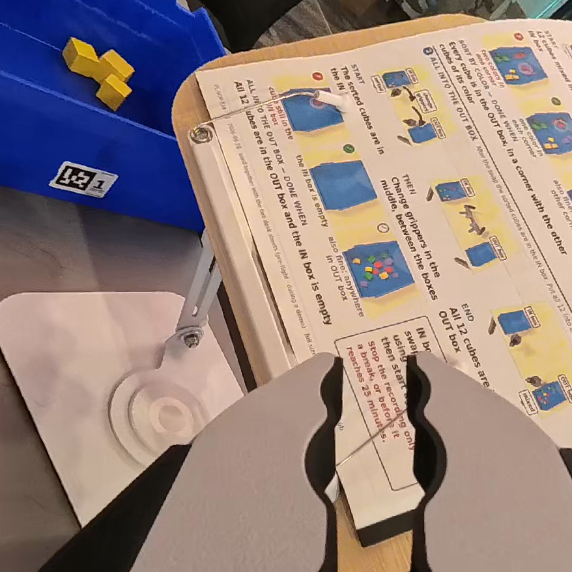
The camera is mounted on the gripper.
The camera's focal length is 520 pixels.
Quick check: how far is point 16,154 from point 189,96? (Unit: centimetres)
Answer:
14.0 centimetres
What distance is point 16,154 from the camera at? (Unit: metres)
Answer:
0.420 metres
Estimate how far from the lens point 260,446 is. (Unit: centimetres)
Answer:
9.3 centimetres
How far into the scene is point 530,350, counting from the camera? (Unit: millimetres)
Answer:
259 millimetres
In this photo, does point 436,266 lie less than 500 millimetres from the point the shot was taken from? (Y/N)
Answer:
Y
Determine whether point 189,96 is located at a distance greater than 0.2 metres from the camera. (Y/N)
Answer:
Y
